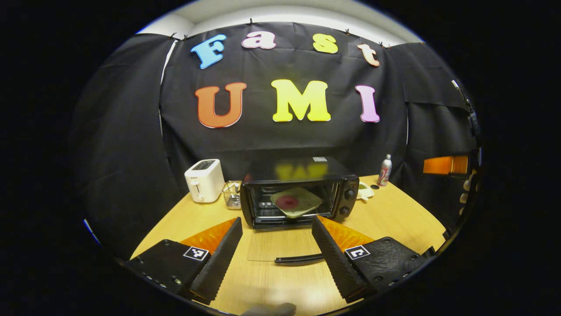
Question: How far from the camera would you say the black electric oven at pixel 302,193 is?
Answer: 18.5 inches

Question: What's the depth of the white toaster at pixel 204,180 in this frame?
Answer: 18.5 inches

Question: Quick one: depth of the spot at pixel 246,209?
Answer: 14.3 inches

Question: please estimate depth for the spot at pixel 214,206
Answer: 19.0 inches

